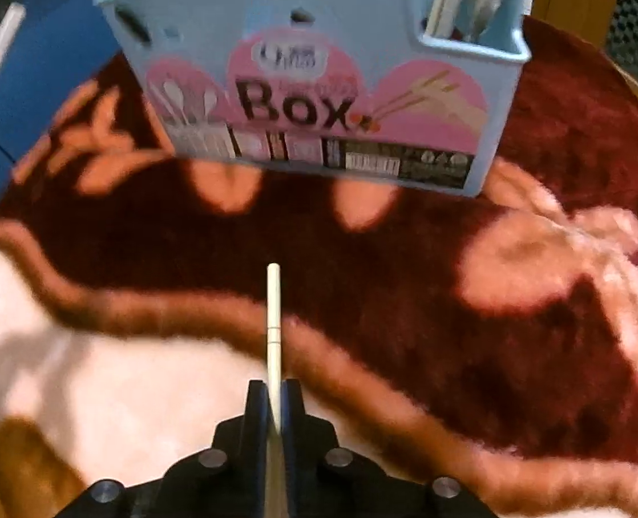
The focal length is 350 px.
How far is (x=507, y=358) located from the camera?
0.121m

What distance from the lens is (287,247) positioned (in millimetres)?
153

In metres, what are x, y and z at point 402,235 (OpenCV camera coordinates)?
(0.037, -0.011, 0.152)

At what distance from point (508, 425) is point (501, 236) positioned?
0.272 feet

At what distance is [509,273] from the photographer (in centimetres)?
13.9

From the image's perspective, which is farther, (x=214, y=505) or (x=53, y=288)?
(x=53, y=288)

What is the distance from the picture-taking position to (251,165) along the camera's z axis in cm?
18.3

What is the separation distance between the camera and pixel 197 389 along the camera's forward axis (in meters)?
0.126

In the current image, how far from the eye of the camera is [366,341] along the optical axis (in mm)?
130

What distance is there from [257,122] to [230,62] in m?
0.035

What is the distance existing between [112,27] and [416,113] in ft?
0.486

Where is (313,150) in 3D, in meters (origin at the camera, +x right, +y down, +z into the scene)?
(-0.002, -0.053, 0.166)

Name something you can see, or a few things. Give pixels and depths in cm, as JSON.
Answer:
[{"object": "pale wooden chopstick", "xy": [274, 316], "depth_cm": 12.8}, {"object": "blanket", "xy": [555, 259], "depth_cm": 13.9}]

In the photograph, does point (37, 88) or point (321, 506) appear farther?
point (37, 88)

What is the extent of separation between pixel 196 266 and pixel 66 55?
61.3 cm

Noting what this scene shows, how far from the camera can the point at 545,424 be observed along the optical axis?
0.106m

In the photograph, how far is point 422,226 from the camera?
0.504 ft

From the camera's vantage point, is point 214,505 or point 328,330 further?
point 328,330
